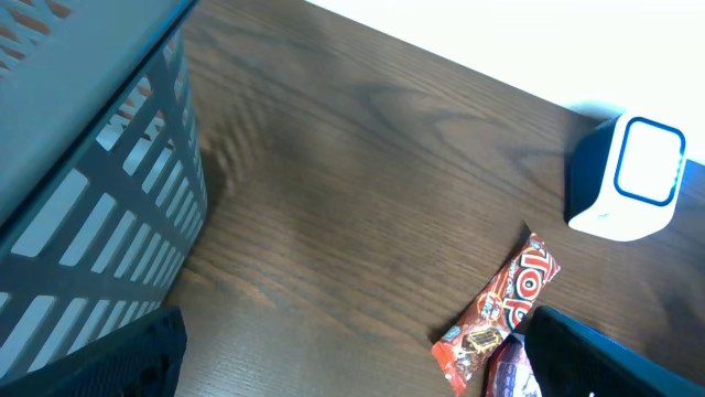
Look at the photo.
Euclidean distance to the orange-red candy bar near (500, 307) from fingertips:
298 mm.
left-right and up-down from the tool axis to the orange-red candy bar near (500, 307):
Right: 142 mm, down: 174 mm.
